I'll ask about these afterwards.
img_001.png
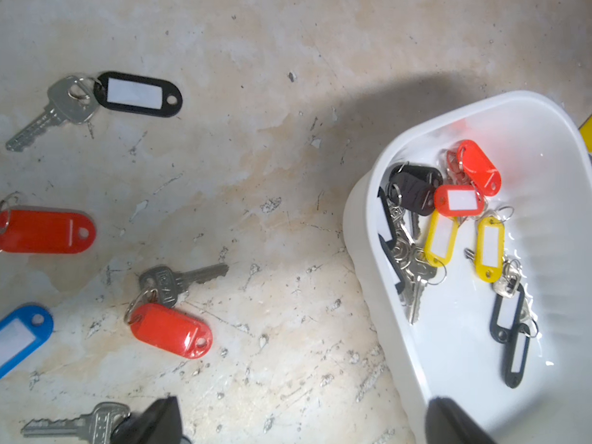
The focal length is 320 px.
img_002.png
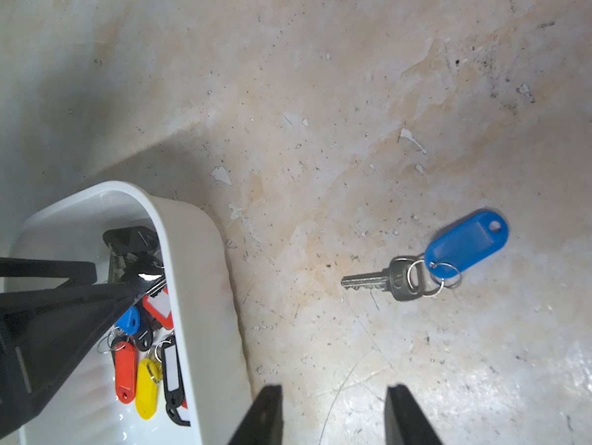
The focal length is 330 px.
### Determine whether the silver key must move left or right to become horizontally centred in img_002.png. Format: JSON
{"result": "left"}

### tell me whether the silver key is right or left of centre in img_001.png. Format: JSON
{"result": "left"}

